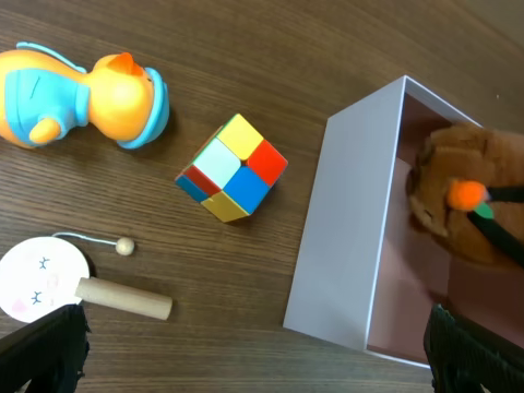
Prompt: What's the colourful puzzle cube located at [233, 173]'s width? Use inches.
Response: Best guess: 2.0in.

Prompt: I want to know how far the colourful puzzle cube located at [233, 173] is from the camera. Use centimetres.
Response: About 22.9cm.

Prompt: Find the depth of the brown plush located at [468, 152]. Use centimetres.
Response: Its depth is about 24.3cm.

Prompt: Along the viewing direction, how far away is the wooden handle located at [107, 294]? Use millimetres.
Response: Its depth is about 217mm.

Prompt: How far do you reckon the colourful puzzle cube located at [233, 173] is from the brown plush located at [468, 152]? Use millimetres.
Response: That's roughly 163mm.

